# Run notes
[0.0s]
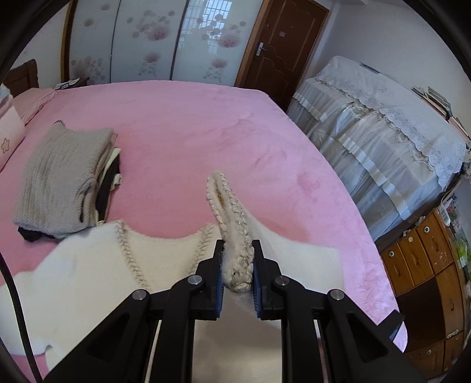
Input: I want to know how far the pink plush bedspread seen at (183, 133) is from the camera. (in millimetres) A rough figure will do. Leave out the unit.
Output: 605
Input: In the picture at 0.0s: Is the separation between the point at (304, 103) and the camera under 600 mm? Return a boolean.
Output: false
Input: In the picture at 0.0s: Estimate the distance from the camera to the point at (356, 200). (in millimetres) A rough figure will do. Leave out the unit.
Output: 1009
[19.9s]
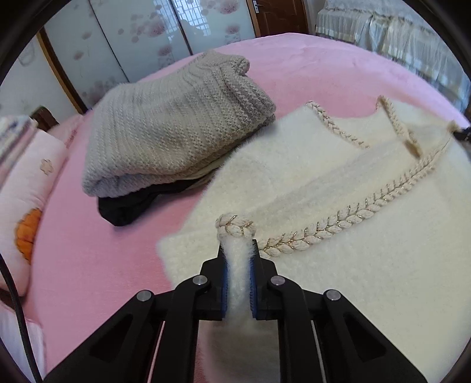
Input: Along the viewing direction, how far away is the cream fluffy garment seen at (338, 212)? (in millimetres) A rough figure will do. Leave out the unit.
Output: 125
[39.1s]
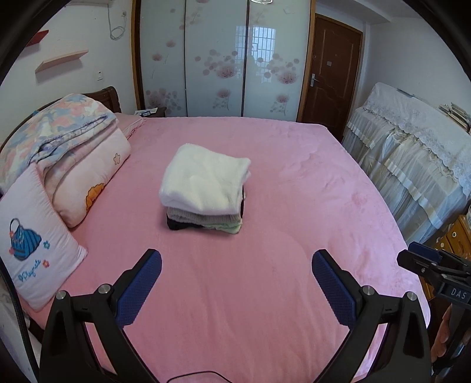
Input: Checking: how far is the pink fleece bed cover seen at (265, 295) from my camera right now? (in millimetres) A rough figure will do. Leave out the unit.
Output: 489
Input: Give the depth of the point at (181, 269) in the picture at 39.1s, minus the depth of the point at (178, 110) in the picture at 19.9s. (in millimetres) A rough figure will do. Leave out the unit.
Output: 365
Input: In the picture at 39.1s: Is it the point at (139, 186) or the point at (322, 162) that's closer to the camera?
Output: point at (139, 186)
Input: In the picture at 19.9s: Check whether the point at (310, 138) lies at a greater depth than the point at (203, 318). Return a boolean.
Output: true
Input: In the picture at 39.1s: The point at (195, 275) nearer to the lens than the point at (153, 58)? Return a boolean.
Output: true
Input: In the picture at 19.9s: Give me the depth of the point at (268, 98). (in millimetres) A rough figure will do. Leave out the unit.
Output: 159
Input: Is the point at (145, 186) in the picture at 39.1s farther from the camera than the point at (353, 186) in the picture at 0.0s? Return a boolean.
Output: false
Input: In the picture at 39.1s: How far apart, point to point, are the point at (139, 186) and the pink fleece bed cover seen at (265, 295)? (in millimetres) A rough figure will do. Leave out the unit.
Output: 763
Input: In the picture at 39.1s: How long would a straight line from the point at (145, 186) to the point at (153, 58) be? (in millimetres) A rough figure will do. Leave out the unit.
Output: 1906
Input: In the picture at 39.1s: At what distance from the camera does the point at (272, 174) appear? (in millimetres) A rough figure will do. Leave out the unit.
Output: 932
